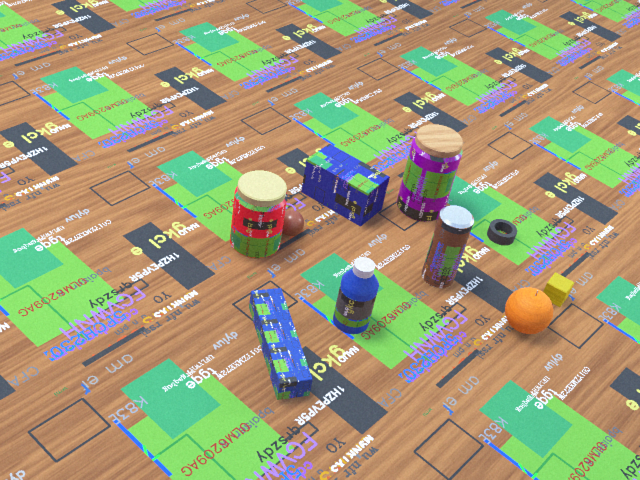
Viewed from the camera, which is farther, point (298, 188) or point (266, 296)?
point (298, 188)

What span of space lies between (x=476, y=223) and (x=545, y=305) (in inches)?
10.50

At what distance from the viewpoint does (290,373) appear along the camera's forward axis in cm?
115.4

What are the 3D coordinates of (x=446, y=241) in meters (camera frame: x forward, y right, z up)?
(1.310, 0.192, -0.002)

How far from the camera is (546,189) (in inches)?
64.08

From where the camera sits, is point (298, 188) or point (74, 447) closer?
point (74, 447)

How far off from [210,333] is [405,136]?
25.76 inches

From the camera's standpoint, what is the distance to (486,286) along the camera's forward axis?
1.397 meters

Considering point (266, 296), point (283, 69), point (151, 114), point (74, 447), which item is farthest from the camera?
point (283, 69)

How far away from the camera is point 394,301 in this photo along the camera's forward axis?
1339 millimetres

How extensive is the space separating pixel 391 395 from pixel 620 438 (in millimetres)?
324

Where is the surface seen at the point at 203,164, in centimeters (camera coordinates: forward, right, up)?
(152.9, -20.6, 13.4)

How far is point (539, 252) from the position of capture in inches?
58.37

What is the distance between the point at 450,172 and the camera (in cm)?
143.1

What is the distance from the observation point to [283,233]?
1406 mm

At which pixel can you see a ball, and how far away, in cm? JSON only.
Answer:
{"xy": [292, 223], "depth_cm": 138.9}

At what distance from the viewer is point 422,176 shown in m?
1.434

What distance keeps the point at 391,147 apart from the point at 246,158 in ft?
0.944
